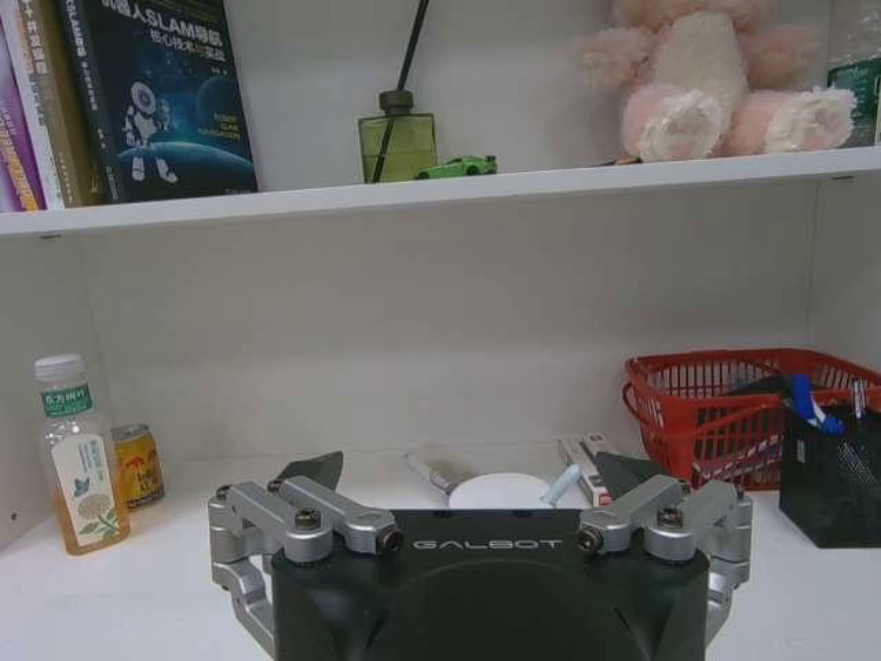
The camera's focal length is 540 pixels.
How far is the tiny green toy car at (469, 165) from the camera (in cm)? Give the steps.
Real size ≈ 6.8 cm
Edges: (425, 169), (496, 164)
Apparent size = √((496 − 425)² + (169 − 164)²) = 71 px
Distance = focal length × real size ÷ apparent size = 540 × 6.8 ÷ 71 = 51.7 cm
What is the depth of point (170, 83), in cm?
56.8
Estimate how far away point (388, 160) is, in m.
0.645
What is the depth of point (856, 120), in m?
0.522
